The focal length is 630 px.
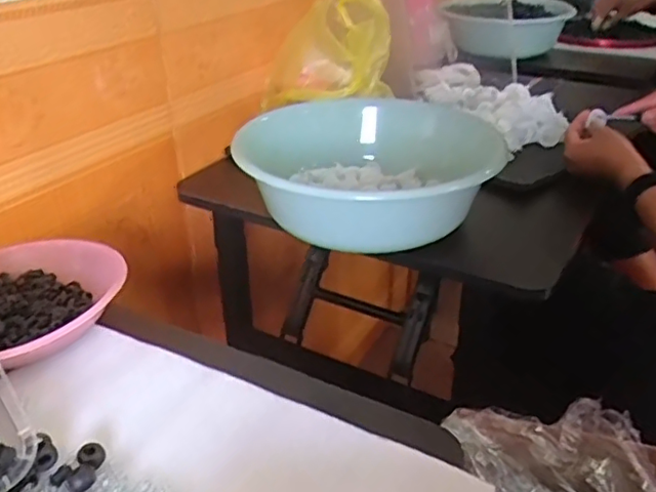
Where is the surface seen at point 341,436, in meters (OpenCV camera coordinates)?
(0.009, 0.127, 0.422)

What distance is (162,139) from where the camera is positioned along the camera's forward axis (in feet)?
2.625

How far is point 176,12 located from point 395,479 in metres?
0.614

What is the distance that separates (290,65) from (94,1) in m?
0.293

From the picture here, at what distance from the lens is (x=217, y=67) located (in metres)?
0.861

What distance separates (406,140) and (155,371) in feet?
1.484

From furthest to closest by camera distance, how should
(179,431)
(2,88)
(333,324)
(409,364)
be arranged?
(333,324)
(409,364)
(2,88)
(179,431)

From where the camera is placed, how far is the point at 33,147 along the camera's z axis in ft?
2.100

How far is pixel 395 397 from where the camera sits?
2.615 ft

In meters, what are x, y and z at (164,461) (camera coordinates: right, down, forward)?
(-0.108, 0.143, 0.418)

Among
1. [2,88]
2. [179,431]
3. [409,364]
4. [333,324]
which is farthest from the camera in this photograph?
[333,324]

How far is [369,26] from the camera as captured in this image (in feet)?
2.676

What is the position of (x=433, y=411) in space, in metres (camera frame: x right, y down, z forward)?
(0.133, 0.209, 0.795)

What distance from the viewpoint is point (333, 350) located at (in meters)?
1.573

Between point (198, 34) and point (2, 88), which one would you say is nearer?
point (2, 88)

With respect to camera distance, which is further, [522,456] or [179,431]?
[522,456]

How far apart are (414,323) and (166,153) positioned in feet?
1.259

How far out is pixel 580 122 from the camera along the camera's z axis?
863 millimetres

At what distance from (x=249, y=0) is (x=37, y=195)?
15.84 inches

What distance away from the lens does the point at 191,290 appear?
3.139 feet

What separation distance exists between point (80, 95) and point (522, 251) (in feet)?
1.763

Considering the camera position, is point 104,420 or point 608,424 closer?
point 104,420

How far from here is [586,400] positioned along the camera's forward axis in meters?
0.651
